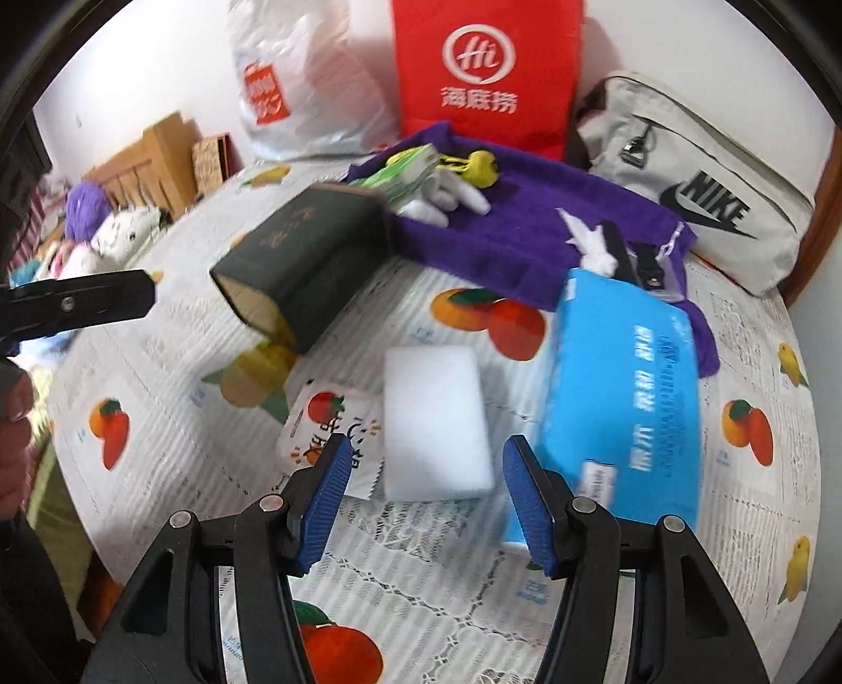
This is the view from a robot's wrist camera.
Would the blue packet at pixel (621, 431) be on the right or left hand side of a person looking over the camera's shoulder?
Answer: Right.
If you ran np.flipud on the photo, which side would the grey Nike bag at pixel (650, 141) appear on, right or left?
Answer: Right.
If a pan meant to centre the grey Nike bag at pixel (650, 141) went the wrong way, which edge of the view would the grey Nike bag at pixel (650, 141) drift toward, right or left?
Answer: Right.
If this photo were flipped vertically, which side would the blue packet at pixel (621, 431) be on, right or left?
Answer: Right.
